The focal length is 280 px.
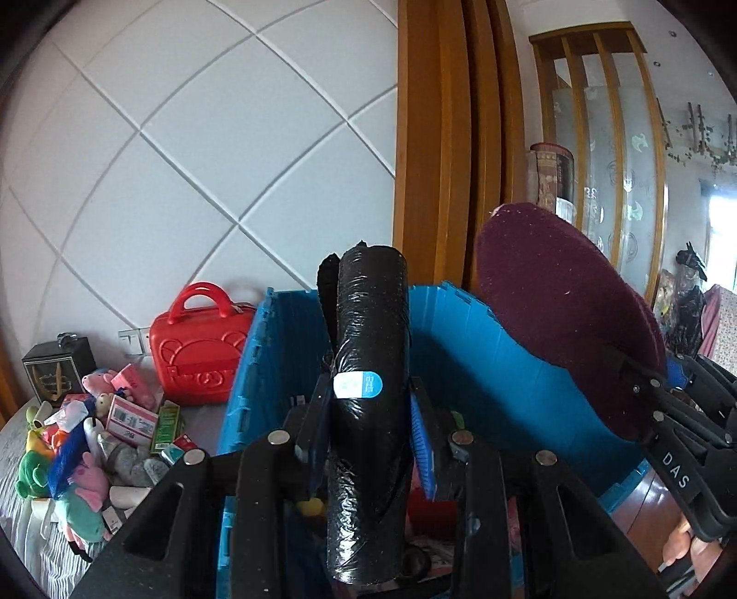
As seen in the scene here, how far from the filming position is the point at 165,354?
20.71 inches

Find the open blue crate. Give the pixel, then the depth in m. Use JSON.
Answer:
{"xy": [488, 363], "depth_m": 0.463}

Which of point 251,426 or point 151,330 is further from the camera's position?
point 151,330

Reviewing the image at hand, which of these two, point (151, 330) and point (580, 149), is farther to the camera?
point (580, 149)

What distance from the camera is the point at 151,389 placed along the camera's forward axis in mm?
570

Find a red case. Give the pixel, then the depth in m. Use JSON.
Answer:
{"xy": [200, 355], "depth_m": 0.563}

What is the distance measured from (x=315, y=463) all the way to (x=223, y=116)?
808 millimetres

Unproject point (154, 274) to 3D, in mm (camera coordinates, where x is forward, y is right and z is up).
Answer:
(598, -572, 101)

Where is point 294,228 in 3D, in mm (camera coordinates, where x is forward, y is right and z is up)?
(730, -199, 226)

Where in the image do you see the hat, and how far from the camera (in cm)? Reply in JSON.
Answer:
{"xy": [561, 314], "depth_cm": 12.7}

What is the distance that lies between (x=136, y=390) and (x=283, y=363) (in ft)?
1.324

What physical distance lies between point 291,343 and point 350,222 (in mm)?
397

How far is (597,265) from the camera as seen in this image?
0.368ft

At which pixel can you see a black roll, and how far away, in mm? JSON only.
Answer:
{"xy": [371, 368], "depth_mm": 107}

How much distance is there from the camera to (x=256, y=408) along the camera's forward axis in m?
0.232

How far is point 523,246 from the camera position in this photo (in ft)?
0.494

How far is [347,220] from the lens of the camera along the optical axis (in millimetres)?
783

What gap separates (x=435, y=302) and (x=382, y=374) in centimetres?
56.4

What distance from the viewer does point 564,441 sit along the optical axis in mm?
282

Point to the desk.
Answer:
(23, 529)

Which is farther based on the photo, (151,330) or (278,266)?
(278,266)

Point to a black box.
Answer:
(57,373)

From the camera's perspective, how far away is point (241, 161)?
606 millimetres
